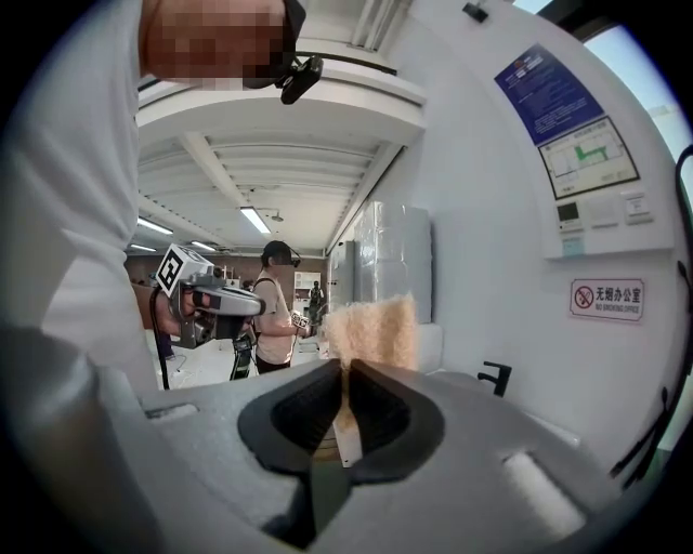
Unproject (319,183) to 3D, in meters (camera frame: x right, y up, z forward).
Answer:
(-0.414, 1.338, 2.218)

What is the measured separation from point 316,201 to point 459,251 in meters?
2.61

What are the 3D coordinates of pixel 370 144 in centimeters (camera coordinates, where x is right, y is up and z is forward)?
(24.0, 136.5, 145.2)

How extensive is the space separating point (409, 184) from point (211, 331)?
1470 millimetres

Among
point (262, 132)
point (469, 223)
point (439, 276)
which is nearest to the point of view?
point (469, 223)

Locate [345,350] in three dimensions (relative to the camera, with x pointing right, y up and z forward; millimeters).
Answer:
(-1, -53, 108)

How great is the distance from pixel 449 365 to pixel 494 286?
48.0 centimetres

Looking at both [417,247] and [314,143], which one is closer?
[417,247]

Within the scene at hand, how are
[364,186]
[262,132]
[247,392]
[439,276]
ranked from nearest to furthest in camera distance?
[247,392] < [439,276] < [262,132] < [364,186]

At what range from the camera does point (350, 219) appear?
3.15 meters

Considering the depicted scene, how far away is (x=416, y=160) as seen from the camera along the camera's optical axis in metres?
1.08

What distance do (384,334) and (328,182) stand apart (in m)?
2.51

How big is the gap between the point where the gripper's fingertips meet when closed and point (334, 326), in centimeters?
1.7

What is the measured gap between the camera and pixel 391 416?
0.06 metres

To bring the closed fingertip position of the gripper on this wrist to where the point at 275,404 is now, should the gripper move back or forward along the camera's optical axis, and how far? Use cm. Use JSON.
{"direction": "back", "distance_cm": 5.6}

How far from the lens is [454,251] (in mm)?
782

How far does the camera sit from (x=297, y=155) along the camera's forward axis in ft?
5.23

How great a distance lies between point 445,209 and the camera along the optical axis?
2.737ft

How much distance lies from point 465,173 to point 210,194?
3427 millimetres

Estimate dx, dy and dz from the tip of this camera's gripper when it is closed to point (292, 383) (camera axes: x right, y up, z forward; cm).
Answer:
(-2.0, 0.0, -3.8)

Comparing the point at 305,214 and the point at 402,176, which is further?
the point at 305,214

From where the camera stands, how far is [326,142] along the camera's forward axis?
1.43 metres

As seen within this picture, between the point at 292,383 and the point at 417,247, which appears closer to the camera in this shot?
the point at 292,383

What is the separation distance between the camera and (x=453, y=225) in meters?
0.79

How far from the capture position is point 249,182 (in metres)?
2.04

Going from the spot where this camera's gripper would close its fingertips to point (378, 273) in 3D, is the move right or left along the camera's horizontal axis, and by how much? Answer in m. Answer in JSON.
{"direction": "right", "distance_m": 0.163}

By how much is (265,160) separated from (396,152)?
1.51m
